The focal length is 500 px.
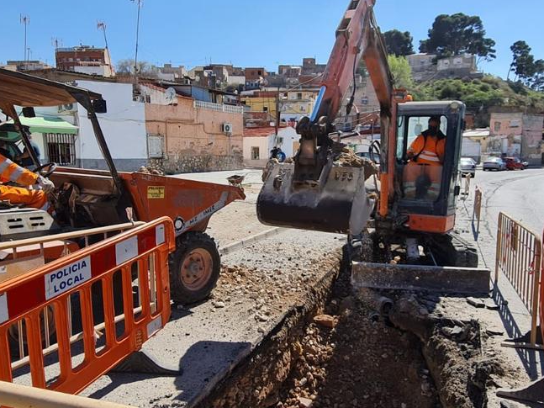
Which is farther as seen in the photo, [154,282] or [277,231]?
[277,231]

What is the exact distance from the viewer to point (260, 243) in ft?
30.5

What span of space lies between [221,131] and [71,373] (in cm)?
3334

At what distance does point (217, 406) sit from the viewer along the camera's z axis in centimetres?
415

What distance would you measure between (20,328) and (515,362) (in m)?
4.03

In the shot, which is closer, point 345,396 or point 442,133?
point 345,396

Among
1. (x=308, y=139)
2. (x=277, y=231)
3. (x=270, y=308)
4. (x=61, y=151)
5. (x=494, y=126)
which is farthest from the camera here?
(x=494, y=126)

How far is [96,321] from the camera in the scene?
17.6ft

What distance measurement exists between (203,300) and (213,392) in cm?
191

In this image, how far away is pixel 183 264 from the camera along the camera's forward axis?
570 cm

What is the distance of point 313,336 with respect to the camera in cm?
604

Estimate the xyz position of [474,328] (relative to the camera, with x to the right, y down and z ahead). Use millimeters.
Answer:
(2094, 1283, 5054)

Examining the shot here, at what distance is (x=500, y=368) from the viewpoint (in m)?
4.17

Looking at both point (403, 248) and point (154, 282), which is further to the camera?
point (403, 248)

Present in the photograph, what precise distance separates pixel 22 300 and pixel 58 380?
26.7 inches

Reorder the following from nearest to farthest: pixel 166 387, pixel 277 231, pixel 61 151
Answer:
pixel 166 387 → pixel 277 231 → pixel 61 151

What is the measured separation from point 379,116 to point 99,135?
3.77 m

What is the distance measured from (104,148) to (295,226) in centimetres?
217

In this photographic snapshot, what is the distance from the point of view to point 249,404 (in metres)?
4.59

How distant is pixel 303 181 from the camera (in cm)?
504

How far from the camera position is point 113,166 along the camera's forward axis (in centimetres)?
530

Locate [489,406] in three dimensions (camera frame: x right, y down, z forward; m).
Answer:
(1.65, 1.53, 3.68)

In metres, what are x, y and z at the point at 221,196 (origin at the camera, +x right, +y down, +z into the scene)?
(-0.60, -0.09, 6.05)
